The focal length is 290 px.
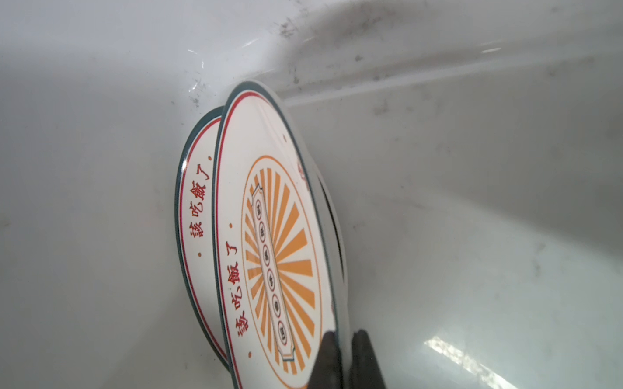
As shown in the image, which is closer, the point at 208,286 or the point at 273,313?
the point at 273,313

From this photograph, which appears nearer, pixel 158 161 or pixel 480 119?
pixel 480 119

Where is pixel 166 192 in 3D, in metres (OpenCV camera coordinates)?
(-0.122, -0.002, 0.271)

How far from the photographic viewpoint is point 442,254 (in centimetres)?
12.6

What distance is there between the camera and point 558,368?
10.0cm

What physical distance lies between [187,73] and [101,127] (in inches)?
2.79

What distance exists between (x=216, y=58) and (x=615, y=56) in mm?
212

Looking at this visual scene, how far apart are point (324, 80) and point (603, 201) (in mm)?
130

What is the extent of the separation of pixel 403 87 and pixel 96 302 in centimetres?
26.0

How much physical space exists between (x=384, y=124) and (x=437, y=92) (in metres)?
0.030

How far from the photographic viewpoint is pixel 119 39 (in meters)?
0.193

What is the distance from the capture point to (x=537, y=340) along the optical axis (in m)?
0.104

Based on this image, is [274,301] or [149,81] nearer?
[274,301]

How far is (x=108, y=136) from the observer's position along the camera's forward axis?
0.237 meters

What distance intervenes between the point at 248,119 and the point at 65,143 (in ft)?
0.485

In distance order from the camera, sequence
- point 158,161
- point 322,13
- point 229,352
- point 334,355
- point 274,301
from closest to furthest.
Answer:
1. point 334,355
2. point 322,13
3. point 274,301
4. point 229,352
5. point 158,161

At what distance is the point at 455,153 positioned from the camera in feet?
0.375

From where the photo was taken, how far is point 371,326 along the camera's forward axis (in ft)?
0.553

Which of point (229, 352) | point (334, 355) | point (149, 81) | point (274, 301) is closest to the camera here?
point (334, 355)

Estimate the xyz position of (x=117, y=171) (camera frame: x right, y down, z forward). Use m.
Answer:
(-0.147, -0.017, 0.246)

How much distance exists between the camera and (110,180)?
0.244 meters

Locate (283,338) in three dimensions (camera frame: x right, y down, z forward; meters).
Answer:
(-0.013, 0.068, 0.156)

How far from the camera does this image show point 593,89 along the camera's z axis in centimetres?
8.0
